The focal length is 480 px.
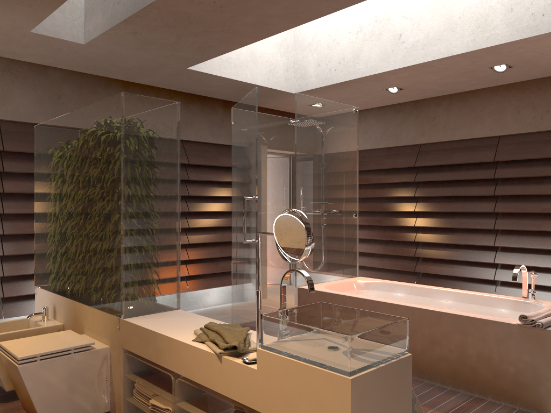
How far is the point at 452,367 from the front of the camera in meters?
3.14

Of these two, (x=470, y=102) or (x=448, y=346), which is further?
(x=470, y=102)

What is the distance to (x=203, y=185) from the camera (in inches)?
231

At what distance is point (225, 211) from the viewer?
19.7ft

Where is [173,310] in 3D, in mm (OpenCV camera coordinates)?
(-584, 596, 2732)

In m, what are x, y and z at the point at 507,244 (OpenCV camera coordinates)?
(2.53, 0.42, 5.21)

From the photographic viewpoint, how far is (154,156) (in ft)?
8.68

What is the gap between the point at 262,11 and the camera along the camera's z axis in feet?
10.4

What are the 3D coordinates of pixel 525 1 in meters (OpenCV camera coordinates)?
(1.92, -1.57, 3.67)

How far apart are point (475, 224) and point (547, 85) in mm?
1642

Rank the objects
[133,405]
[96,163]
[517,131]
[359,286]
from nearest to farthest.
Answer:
[133,405], [96,163], [359,286], [517,131]

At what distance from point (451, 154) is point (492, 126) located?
0.55 metres

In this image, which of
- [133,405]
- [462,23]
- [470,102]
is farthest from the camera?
[470,102]

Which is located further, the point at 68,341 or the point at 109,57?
the point at 109,57

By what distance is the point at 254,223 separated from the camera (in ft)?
13.2

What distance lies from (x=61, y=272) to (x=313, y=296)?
1.97 metres

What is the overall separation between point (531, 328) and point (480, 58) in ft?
8.09

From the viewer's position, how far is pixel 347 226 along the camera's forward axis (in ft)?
15.3

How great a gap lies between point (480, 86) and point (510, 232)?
5.33 ft

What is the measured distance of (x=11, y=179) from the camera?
4394 mm

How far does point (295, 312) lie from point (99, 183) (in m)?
1.49

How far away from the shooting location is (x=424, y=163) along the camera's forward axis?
592 cm
